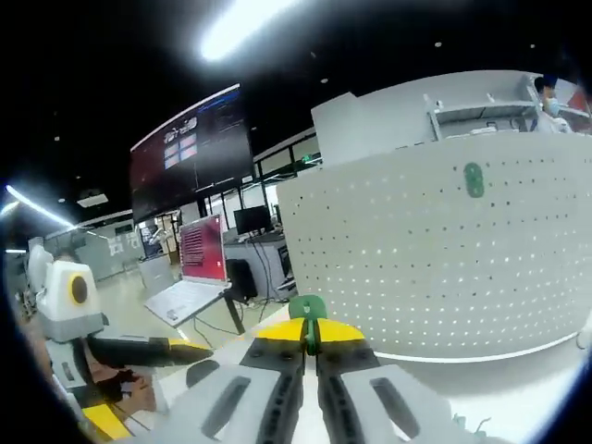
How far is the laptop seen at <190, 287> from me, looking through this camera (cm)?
The laptop seen at <190, 287> sits about 63.8 centimeters away.

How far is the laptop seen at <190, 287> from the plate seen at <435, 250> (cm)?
~78.2 centimeters

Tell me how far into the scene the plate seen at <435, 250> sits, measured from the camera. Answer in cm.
It's roughly 23.1 centimeters from the lens.

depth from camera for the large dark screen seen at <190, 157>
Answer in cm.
Around 53.3 centimeters.

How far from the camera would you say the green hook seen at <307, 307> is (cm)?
Close to 12.0 centimeters.

